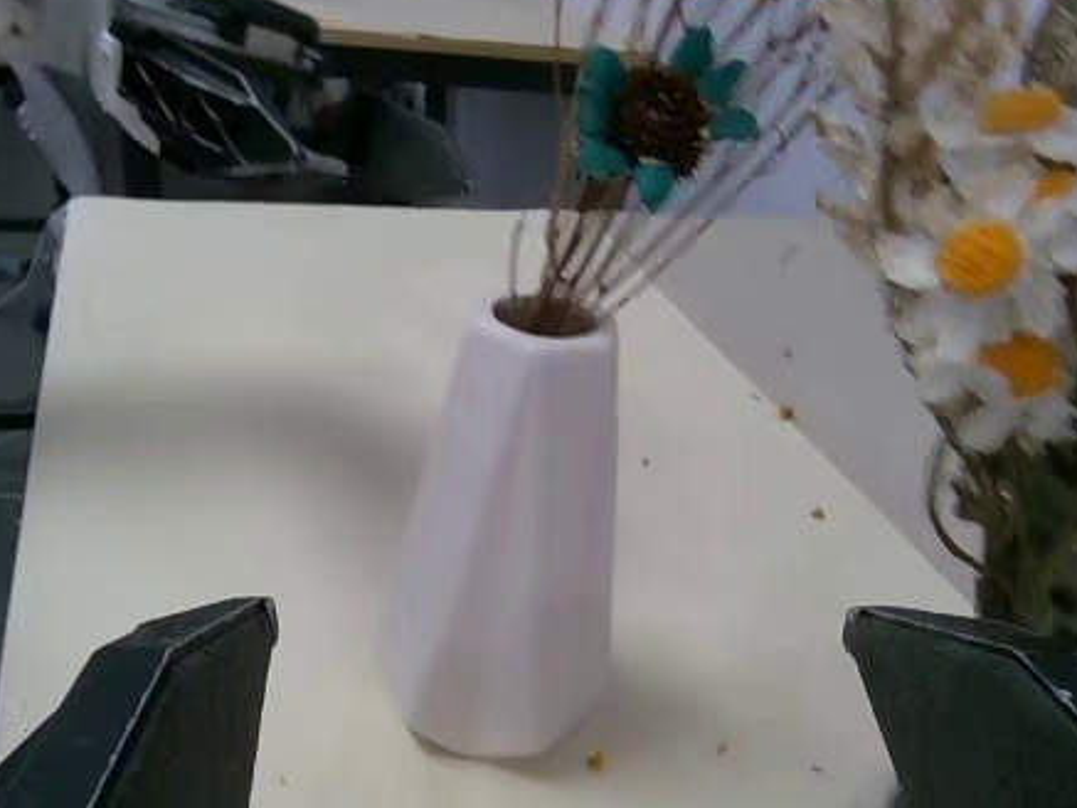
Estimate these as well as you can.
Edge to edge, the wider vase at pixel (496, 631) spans 6.3 cm.
